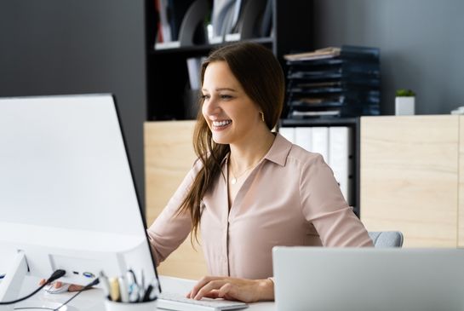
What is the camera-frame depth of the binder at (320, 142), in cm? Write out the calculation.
Edge pixels: (326, 127), (326, 162)
Physical size across the line of sight ~ 14.3 cm
Size in pixels = 162 - 127 = 35 px
Focal length ~ 1100 px
Distance from the camera = focal length * physical size / size in pixels = 1100 * 14.3 / 35 = 449.4 cm
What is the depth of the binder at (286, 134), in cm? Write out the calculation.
Edge pixels: (279, 132), (294, 132)
Physical size across the line of sight ~ 6.5 cm
Size in pixels = 294 - 279 = 15 px
Distance from the camera = focal length * physical size / size in pixels = 1100 * 6.5 / 15 = 476.7 cm
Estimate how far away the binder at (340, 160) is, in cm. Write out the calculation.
Edge pixels: (348, 127), (348, 203)
Physical size across the line of sight ~ 30.4 cm
Size in pixels = 203 - 127 = 76 px
Distance from the camera = focal length * physical size / size in pixels = 1100 * 30.4 / 76 = 440.0 cm
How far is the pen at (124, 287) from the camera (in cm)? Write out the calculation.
Edge pixels: (122, 276), (125, 302)
Physical size across the line of sight ~ 5.9 cm
Size in pixels = sqrt((125 - 122)**2 + (302 - 276)**2) = 26 px
Distance from the camera = focal length * physical size / size in pixels = 1100 * 5.9 / 26 = 249.6 cm
